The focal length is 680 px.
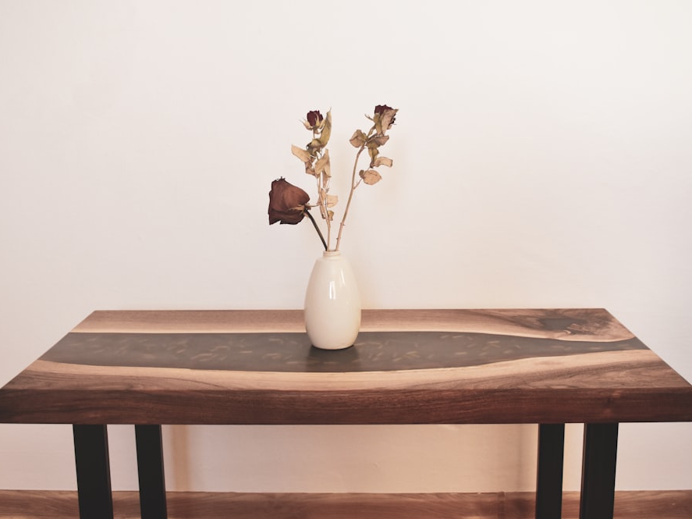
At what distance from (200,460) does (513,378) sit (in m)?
0.92

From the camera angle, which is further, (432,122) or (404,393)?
(432,122)

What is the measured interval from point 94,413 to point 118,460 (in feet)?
2.18

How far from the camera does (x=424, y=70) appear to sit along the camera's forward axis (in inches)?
60.2

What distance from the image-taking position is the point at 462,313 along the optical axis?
150cm

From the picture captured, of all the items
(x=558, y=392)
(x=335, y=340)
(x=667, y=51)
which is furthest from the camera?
(x=667, y=51)

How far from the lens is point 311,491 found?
1702 millimetres

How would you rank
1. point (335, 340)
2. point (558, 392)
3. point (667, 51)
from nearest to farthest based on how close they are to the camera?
point (558, 392) < point (335, 340) < point (667, 51)

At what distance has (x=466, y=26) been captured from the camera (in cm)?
151

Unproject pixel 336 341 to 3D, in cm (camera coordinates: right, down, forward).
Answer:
(-2, 15, 127)

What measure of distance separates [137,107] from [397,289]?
0.74 meters

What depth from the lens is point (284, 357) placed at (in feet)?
4.10

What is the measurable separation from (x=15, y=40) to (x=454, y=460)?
1444 mm

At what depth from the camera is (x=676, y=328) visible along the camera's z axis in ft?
5.33

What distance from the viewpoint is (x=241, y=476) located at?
1.70 m

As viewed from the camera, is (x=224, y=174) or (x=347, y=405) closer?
(x=347, y=405)

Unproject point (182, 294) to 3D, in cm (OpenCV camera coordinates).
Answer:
(-40, 9, 164)

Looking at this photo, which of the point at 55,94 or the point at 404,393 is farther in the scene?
the point at 55,94

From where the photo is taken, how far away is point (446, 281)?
1.62 meters

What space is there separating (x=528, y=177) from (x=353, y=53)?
1.62ft

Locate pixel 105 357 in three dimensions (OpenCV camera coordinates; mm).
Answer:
(-445, 182, 1251)

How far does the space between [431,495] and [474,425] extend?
0.21m

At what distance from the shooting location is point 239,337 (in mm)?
1360
